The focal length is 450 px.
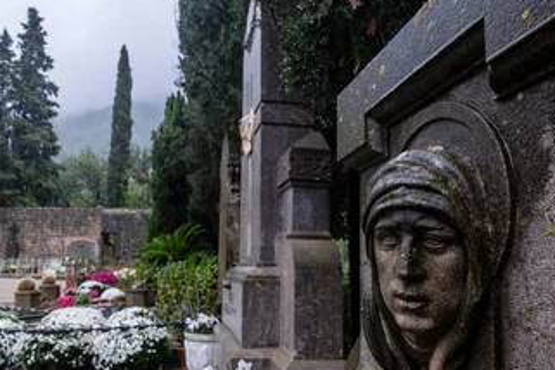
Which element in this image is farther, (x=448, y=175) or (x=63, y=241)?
(x=63, y=241)

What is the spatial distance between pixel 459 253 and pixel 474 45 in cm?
50

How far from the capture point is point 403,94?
4.88ft

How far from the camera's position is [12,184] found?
26.3 metres

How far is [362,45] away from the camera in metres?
3.45

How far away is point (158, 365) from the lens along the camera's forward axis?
5639mm

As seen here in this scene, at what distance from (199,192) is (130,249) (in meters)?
17.7

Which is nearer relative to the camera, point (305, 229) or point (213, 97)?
point (305, 229)

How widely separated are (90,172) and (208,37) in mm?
35559

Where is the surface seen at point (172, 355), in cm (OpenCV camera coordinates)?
(-153, 245, 619)

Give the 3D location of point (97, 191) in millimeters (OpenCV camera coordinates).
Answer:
(-15998, 584, 38776)

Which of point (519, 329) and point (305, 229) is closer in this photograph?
point (519, 329)

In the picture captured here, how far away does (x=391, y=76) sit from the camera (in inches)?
60.8

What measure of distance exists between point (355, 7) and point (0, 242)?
27476mm

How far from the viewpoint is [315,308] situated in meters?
3.12

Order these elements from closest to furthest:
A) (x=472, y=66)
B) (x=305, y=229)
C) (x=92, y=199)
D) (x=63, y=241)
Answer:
1. (x=472, y=66)
2. (x=305, y=229)
3. (x=63, y=241)
4. (x=92, y=199)

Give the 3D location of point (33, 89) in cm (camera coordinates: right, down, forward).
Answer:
(-1644, -640, 2965)

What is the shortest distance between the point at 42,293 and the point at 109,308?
167 inches

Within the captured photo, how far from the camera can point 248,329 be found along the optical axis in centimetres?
350

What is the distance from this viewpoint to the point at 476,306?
3.46ft

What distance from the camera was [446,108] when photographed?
51.1 inches

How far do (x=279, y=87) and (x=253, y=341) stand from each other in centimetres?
218

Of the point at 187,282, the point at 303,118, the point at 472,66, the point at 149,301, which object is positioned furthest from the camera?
the point at 149,301
